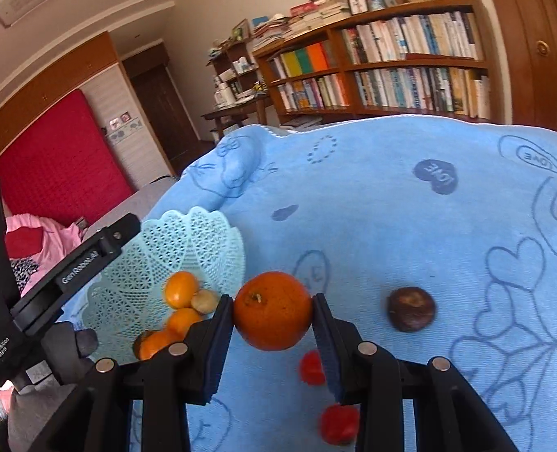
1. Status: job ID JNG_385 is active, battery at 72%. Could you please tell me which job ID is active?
JNG_385
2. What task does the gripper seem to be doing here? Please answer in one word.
Picking
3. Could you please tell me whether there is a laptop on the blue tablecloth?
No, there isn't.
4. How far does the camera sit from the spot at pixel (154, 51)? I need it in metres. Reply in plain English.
The camera is 3.72 meters from the spot at pixel (154, 51).
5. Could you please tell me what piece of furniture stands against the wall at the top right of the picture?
It is a wooden bookcase filled with books.
